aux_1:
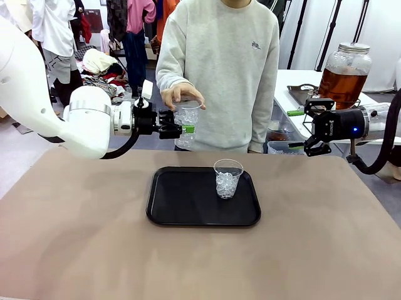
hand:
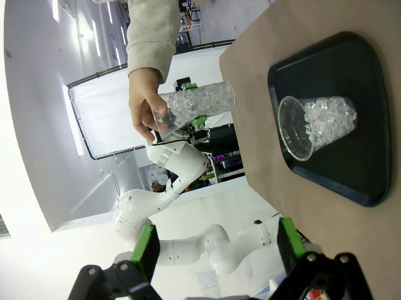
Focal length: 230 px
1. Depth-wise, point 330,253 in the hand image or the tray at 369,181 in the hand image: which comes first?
the tray at 369,181 in the hand image
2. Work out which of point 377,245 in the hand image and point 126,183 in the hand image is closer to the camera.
point 377,245 in the hand image
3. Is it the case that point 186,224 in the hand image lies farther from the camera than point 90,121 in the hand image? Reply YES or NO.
NO
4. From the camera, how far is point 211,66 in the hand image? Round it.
2.4 m
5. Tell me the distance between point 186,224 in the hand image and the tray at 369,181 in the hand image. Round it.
1.3 m
